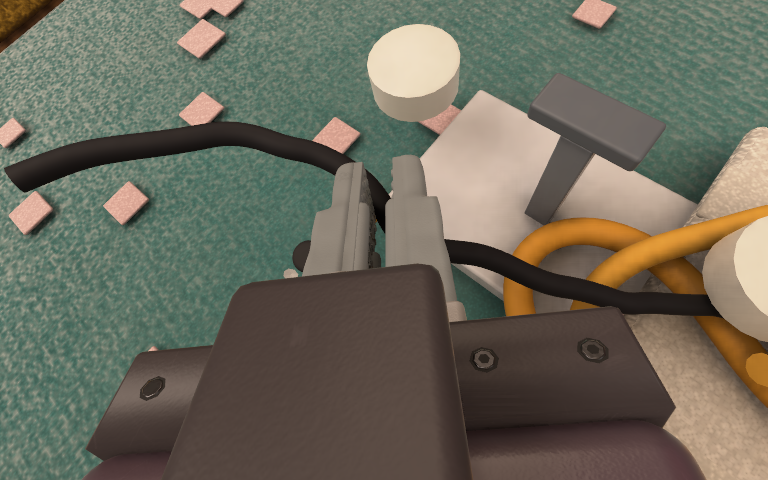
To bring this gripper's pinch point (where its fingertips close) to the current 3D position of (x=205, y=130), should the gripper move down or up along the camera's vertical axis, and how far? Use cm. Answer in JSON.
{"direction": "up", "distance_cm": 2.3}

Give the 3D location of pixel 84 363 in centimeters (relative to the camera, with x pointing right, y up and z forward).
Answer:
(-21.6, -8.9, 28.4)

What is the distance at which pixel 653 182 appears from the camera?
9.96 inches

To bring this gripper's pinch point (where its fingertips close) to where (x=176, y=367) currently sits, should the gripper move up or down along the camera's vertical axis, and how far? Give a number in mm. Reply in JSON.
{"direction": "down", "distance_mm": 45}

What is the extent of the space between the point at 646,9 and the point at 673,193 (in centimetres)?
17.7

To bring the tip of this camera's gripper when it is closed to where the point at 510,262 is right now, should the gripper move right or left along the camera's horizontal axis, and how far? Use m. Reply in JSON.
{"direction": "right", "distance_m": 0.054}

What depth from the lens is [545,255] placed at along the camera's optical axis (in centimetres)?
22.9

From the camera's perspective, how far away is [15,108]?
385mm

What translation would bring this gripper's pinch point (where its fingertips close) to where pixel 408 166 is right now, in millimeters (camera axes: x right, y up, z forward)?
(9, 6, -18)

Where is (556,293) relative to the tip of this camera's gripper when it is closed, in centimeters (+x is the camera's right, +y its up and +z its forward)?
(7.5, -4.3, 1.4)

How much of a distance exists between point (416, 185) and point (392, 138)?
19.3 centimetres

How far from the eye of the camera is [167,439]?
6.6 cm

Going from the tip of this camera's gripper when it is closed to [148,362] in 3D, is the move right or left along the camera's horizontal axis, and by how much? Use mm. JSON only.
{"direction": "left", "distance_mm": 47}

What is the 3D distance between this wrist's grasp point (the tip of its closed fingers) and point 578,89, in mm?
95

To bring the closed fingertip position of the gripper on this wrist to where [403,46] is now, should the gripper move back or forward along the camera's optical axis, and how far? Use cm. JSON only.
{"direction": "forward", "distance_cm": 6.6}

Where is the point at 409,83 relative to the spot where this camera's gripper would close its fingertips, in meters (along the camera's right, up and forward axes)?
(0.014, 0.064, 0.056)

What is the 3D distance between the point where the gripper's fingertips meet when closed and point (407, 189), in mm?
30

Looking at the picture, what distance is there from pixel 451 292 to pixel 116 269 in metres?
0.311

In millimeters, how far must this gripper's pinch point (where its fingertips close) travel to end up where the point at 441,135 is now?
148

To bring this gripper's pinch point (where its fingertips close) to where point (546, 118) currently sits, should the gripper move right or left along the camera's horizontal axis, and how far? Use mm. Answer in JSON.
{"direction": "right", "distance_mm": 70}
